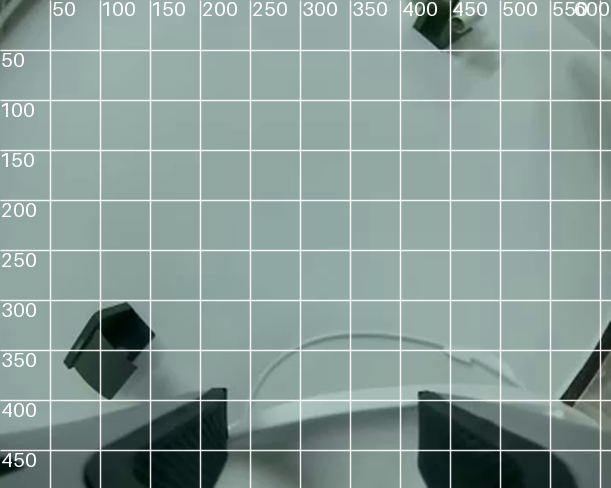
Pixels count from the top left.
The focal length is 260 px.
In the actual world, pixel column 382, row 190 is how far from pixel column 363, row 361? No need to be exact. The estimated distance from pixel column 363, row 361 to pixel column 382, row 190 is 38 cm.
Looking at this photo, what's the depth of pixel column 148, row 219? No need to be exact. By my estimate, pixel column 148, row 219 is 52 cm from the camera.
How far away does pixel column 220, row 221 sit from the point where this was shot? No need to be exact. The z-distance from the camera to pixel column 220, row 221 is 52 cm.
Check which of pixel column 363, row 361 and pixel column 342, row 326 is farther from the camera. When pixel column 363, row 361 and pixel column 342, row 326 are compared by camera distance, the farther is pixel column 342, row 326.
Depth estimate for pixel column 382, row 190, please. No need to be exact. From the lens, pixel column 382, row 190 is about 52 cm away.
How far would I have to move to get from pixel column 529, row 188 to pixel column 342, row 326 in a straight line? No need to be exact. The estimated distance from pixel column 342, row 326 to pixel column 529, row 188 is 57 cm.
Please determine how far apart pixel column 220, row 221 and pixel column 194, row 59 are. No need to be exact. Going straight from pixel column 220, row 221 to pixel column 194, row 59 covers 41 cm.
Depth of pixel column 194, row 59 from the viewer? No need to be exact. The range from the camera to pixel column 194, row 59 is 54 cm.
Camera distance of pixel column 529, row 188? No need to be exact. The camera sees pixel column 529, row 188 at a depth of 52 cm.
